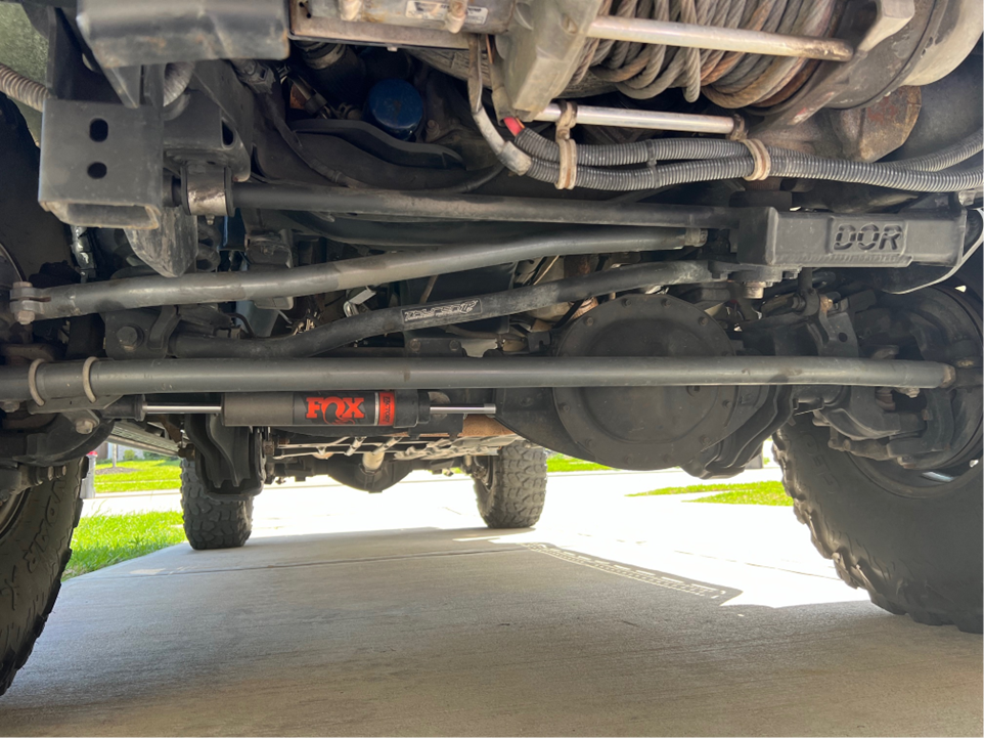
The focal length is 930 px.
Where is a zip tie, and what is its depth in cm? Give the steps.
Pixel: (567, 145)
Endpoints: (567, 100), (567, 188)
Size in pixels = 188 - 100 = 88 px
Real size: about 8.6 cm
Depth = focal length * real size / size in pixels = 930 * 8.6 / 88 = 90.9 cm
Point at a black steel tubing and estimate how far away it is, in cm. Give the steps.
Pixel: (333, 273)
Endpoints: (16, 309), (697, 232)
Size in pixels = sqrt((697 - 16)^2 + (309 - 232)^2) = 685 px
Real size: about 77.2 cm
Depth = focal length * real size / size in pixels = 930 * 77.2 / 685 = 104.8 cm
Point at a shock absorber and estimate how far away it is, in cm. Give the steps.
Pixel: (309, 408)
Endpoints: (103, 411), (493, 408)
Size in pixels = sqrt((493 - 103)^2 + (411 - 408)^2) = 390 px
Real size: about 50.0 cm
Depth = focal length * real size / size in pixels = 930 * 50.0 / 390 = 119.2 cm
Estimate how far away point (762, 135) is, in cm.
97.4
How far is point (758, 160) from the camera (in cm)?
95.6
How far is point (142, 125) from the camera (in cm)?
81.1
